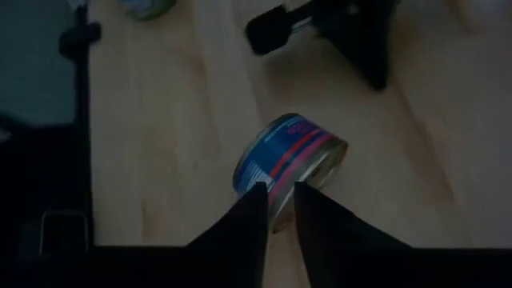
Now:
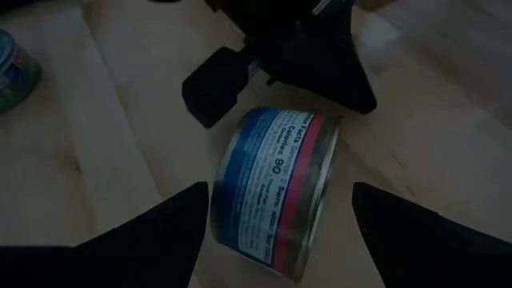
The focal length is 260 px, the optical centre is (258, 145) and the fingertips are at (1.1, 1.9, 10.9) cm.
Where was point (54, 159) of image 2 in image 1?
[186, 60]
